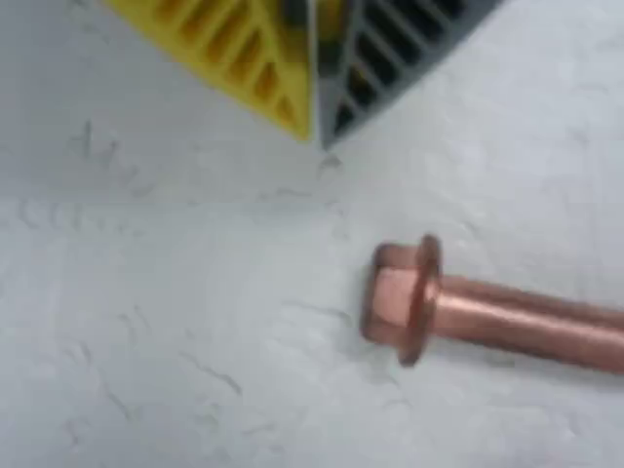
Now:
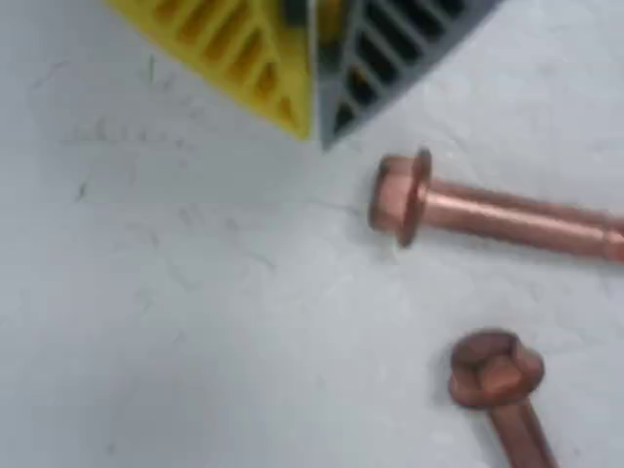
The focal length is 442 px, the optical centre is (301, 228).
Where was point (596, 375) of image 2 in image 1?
out of view
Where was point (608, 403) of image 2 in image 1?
out of view
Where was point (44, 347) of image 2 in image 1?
out of view
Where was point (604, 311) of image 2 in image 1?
out of view
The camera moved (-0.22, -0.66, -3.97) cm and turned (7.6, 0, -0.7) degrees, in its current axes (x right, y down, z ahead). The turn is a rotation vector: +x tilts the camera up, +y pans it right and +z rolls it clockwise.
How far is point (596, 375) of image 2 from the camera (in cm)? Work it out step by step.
Same point in image 1: out of view, so can't triangulate
Depth ≈ 16.8 cm
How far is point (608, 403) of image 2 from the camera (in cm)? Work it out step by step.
Same point in image 1: out of view, so can't triangulate
Depth ≈ 16.8 cm
